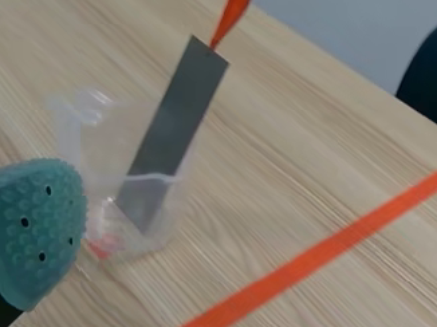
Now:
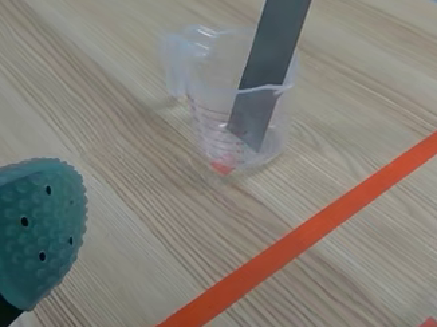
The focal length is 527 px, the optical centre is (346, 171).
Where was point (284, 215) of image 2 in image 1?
[159, 314]
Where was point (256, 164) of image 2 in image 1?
[140, 250]
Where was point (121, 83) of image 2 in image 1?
[5, 134]
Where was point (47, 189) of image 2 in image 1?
on the gripper
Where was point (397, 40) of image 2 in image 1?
[321, 119]
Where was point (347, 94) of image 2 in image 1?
[258, 175]
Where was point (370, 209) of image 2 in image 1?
[258, 316]
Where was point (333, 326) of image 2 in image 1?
out of view
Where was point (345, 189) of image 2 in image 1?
[234, 289]
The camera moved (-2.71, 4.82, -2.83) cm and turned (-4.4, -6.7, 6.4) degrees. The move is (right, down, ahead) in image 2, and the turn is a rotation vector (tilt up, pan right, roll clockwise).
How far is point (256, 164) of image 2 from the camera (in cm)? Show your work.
In image 1: (140, 250)
Lens distortion: small
Corrected for the turn = (140, 250) rotated by (4.4, 6.7, -6.4) degrees = (217, 225)
Shift in y = 225 − 164 = 61 px
Pixels from centre = 225 − 171 = 54 px
Depth = (focal length × move down − pixels from centre × move ahead) / shift = (527 × 4.82 − 54 × (-2.83)) / 61 = (2540.14 − (-152.82)) / 61 = 2692.96 / 61 = 44.1 cm
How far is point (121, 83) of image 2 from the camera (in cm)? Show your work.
In image 1: (5, 134)
Lens distortion: too large to triangulate
Estimated depth ≈ 51.3 cm
